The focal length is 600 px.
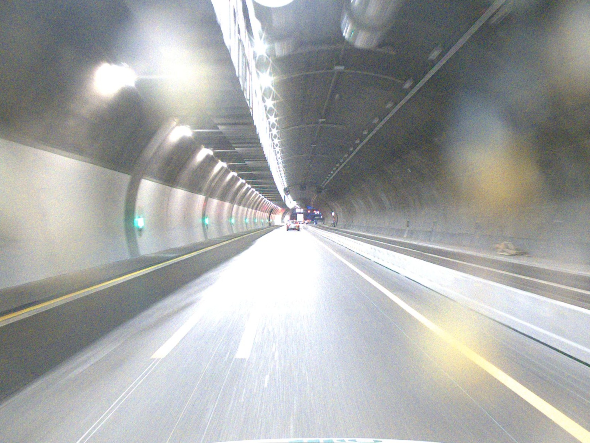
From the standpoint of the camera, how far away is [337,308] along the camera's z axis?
10.4m

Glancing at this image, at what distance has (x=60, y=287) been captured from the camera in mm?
12611

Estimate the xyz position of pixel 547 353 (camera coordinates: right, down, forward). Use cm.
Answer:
(293, 145, 687)

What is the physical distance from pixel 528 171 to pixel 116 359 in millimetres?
22759

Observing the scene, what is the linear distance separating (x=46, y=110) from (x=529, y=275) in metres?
13.3

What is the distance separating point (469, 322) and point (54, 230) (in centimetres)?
1121

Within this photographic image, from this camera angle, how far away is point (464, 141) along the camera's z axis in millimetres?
30400

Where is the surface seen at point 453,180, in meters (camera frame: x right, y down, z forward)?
(9.83, -2.42, 36.79)

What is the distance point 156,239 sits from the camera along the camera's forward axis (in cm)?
2720

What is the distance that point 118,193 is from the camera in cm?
2128

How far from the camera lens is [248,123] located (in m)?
24.2

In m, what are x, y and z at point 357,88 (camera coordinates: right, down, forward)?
(3.28, -6.62, 31.11)

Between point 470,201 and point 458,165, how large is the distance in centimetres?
223

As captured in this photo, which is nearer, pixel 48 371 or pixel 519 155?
pixel 48 371

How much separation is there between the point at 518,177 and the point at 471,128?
320 centimetres

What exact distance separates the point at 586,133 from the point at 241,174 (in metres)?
33.8

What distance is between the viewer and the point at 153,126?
21.4 meters

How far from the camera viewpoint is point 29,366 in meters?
6.19

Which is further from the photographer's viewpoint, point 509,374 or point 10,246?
point 10,246

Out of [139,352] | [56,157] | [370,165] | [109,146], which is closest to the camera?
[139,352]

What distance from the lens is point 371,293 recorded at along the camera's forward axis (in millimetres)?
12496

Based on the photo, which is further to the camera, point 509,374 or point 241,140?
point 241,140

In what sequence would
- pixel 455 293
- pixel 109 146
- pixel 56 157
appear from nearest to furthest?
pixel 455 293 < pixel 56 157 < pixel 109 146
